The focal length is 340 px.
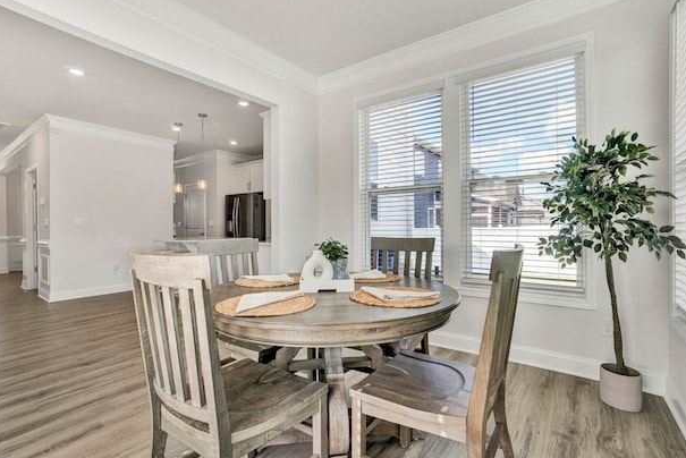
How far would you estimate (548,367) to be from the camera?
259 cm

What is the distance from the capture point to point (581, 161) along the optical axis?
79.3 inches

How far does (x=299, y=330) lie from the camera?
1186mm

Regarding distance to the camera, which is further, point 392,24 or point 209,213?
point 209,213

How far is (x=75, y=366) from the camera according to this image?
2.67m

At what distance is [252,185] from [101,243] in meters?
2.70

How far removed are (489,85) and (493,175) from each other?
0.77m

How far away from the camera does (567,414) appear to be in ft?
6.49

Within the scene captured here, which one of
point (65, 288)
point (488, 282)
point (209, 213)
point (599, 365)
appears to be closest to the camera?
point (599, 365)

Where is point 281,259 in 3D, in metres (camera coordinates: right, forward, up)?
(-0.64, 3.54, -0.31)

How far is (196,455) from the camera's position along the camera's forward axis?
1344mm

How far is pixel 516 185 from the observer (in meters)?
2.76

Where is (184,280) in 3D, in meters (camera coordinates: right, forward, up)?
(-0.47, 1.00, -0.15)

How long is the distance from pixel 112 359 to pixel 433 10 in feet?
12.6

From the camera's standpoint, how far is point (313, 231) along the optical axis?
3859 millimetres

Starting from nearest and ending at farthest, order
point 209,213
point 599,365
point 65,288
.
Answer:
point 599,365 < point 65,288 < point 209,213

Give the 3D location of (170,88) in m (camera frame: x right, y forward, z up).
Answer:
(-2.00, 3.92, 1.62)

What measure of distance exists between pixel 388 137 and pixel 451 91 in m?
0.75

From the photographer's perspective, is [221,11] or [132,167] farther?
[132,167]

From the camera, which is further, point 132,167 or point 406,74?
point 132,167

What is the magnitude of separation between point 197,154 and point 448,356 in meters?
6.50

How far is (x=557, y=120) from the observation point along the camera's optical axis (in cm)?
259

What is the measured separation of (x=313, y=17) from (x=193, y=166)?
572cm
